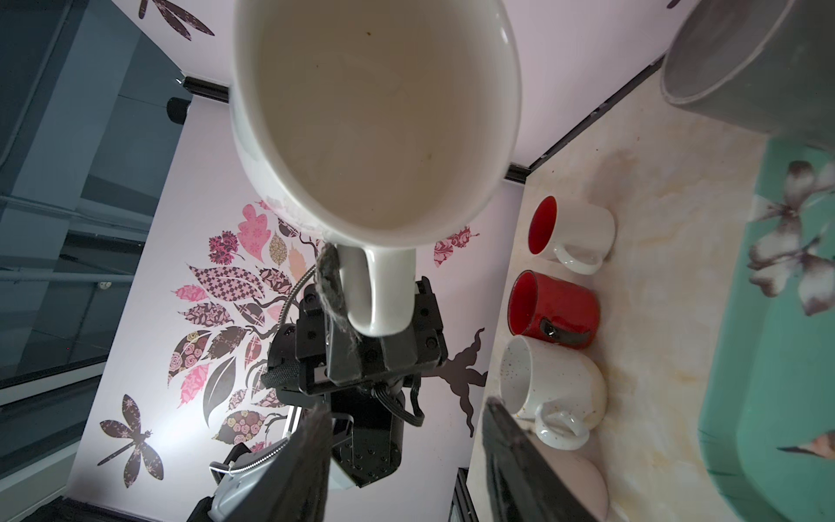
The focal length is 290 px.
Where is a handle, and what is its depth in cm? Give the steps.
Pixel: (552, 432)
Edge pixels: (547, 444), (570, 413)
Apparent span = √((570 - 547)² + (444 - 413)²) = 39 px
Actual span ≈ 4.2 cm
Distance = focal length × actual span / apparent span = 290 × 4.2 / 39 = 31.2 cm
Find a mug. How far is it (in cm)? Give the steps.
Pixel: (572, 227)
Edge pixels: (562, 262), (582, 202)
Apparent span = √((582 - 562)² + (262 - 202)²) = 63 px
Actual span ≈ 8.2 cm
Distance = focal length × actual span / apparent span = 290 × 8.2 / 63 = 37.7 cm
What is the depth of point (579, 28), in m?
0.403
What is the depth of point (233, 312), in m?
0.765
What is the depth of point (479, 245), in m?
0.794
